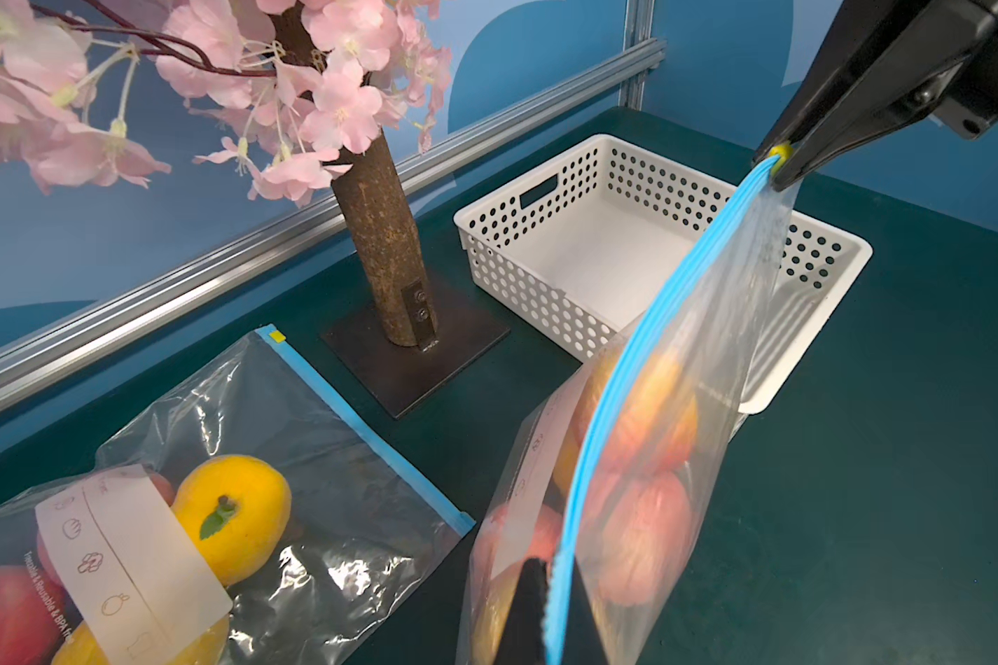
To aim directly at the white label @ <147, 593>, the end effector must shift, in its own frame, down.
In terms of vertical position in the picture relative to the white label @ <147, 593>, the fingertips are further up.
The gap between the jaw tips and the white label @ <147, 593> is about 27.7 cm.
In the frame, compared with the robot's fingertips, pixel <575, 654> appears lower.
